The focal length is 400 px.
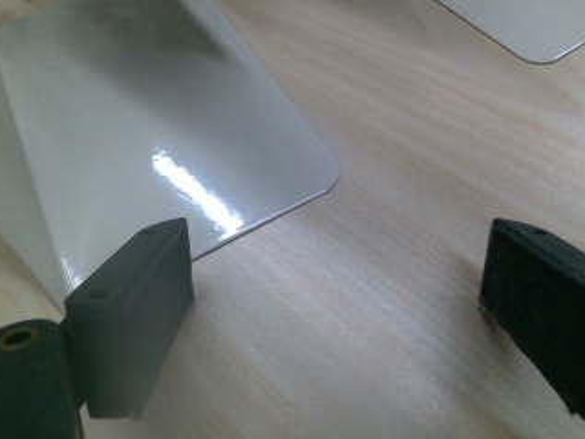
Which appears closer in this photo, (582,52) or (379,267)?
(379,267)

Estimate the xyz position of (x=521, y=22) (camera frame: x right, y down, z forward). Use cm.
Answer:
(9.2, -7.9, 15.6)

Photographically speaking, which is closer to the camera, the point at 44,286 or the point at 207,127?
the point at 44,286

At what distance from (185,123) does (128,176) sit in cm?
2.6

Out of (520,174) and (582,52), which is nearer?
(520,174)

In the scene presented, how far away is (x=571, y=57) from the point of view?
145mm

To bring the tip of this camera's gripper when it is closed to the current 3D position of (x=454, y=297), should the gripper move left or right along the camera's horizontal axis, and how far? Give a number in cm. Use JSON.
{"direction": "right", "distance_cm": 3.1}

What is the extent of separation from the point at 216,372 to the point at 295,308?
0.024 metres

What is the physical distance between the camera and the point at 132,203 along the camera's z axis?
119 mm

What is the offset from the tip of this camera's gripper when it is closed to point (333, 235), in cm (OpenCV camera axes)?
(0.0, -0.2, 0.0)

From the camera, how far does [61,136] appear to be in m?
0.132

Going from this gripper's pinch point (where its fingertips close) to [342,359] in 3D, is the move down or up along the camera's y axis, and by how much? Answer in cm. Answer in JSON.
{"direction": "down", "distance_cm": 2.7}

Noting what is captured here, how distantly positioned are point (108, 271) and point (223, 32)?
0.406 ft

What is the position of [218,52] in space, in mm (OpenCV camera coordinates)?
(-28, -64, 151)

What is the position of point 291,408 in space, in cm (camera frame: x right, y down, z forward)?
(0.0, 4.3, 9.1)

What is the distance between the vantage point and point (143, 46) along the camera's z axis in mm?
154

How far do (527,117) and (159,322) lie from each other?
0.130 meters

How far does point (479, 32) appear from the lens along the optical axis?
0.504 ft

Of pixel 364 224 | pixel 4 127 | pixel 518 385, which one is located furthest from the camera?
pixel 4 127

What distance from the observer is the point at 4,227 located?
0.116 metres

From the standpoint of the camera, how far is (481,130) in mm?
129

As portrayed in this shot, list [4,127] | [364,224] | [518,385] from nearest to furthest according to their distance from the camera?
[518,385], [364,224], [4,127]

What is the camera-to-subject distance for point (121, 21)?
16.2 cm

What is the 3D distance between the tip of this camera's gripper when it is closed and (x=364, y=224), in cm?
1.1

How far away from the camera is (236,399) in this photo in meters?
0.092

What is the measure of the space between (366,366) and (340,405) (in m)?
0.011
